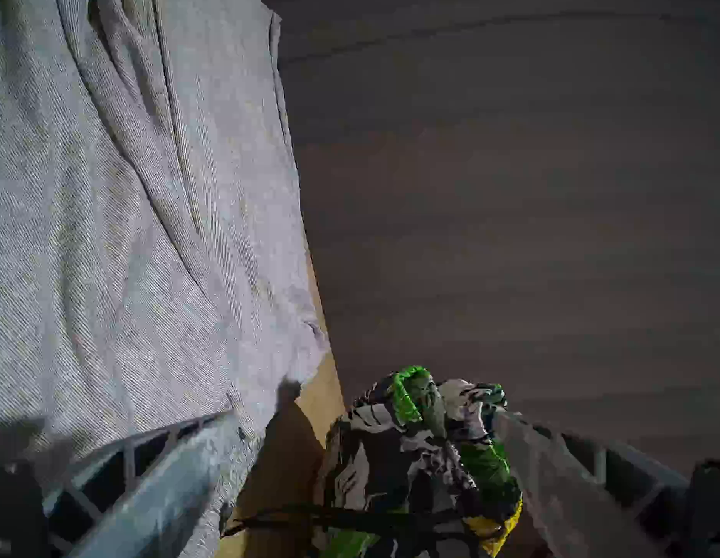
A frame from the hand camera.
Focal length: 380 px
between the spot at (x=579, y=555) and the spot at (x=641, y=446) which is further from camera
Farther: the spot at (x=641, y=446)
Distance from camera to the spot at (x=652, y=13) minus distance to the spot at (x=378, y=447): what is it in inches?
16.7 inches farther.
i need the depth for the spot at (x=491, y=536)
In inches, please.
It's roughly 9.2 inches from the lens.
